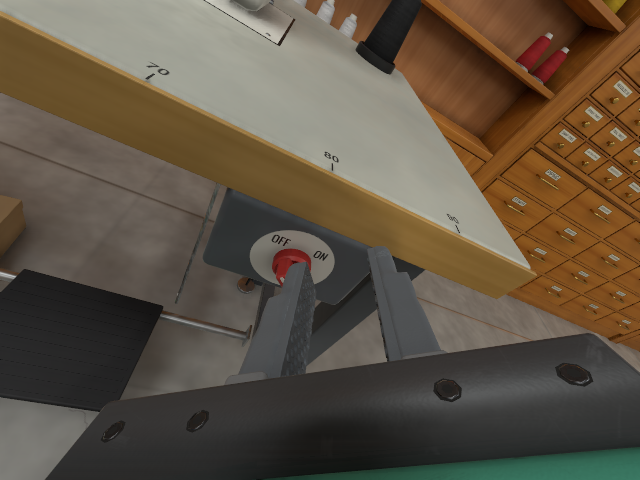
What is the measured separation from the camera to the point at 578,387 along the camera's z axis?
4.7cm

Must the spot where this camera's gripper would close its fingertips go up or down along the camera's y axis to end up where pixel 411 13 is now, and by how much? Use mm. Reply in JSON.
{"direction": "up", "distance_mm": 373}

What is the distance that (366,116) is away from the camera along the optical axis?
0.271 m

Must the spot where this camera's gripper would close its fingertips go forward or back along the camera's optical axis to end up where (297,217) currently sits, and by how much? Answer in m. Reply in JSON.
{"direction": "forward", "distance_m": 0.034}

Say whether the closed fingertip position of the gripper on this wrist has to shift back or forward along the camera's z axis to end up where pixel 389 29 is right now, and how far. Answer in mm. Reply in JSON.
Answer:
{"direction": "forward", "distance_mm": 313}

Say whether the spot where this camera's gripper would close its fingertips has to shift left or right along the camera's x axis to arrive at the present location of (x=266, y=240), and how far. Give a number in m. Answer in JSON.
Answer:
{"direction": "left", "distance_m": 0.047}

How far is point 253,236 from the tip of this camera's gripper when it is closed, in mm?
74

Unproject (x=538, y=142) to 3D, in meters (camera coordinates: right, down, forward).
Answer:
(0.879, -0.392, 1.159)

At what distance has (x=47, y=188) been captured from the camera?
87.7 centimetres

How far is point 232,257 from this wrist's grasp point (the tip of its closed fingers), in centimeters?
9.5

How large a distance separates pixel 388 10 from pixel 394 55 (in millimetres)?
63

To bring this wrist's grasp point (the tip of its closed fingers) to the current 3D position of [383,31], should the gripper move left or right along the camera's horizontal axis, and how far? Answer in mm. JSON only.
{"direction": "right", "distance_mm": 92}

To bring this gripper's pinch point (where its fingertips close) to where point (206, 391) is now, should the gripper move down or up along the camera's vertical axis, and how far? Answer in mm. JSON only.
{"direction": "down", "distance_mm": 19}

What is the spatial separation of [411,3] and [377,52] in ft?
0.255

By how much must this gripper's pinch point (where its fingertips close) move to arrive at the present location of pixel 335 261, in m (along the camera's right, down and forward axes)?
(0.000, -0.001, 0.060)

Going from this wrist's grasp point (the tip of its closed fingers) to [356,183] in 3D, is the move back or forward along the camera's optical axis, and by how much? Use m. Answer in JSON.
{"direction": "forward", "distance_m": 0.022}

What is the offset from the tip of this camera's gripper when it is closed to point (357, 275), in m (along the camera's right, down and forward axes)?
(0.018, 0.011, 0.070)

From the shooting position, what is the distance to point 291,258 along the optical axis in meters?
0.196

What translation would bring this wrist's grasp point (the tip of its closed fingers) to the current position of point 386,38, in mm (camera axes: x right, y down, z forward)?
(98, -346, 320)

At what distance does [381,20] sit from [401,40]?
0.147ft
